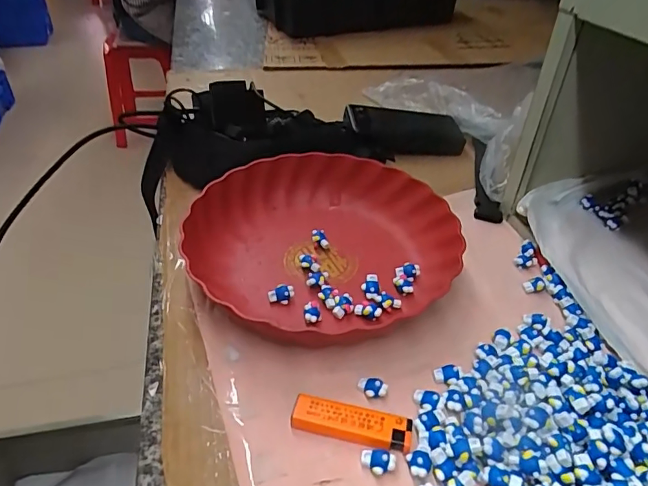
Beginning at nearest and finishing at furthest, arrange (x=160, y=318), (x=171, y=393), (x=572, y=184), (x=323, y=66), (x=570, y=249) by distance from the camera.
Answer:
1. (x=171, y=393)
2. (x=160, y=318)
3. (x=570, y=249)
4. (x=572, y=184)
5. (x=323, y=66)

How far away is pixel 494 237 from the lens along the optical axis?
0.50 meters

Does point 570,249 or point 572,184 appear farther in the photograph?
point 572,184

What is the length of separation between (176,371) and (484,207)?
1.212 feet

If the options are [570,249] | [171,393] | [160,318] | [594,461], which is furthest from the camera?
[570,249]

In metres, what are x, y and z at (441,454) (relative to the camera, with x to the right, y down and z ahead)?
(0.075, 0.135, 0.298)

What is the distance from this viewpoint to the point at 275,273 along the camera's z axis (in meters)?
0.44

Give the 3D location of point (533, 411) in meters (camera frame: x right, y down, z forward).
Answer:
(0.142, 0.114, 0.315)

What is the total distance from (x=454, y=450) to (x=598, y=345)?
169 millimetres

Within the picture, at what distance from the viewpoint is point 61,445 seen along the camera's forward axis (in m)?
0.98

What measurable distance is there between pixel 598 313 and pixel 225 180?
1.217 feet

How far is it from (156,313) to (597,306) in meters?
0.38

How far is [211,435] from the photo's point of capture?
0.32 m

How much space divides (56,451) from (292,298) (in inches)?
34.46

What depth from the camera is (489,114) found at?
2.115 feet

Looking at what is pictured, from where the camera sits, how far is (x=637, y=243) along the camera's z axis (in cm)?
47.3

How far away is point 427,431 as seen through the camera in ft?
1.03

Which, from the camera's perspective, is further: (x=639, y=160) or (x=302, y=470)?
(x=639, y=160)

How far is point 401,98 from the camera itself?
0.75 meters

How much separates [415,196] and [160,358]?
29.4cm

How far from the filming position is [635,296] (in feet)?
1.35

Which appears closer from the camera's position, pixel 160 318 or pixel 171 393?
pixel 171 393

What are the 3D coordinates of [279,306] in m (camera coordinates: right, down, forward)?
(-0.039, 0.055, 0.409)
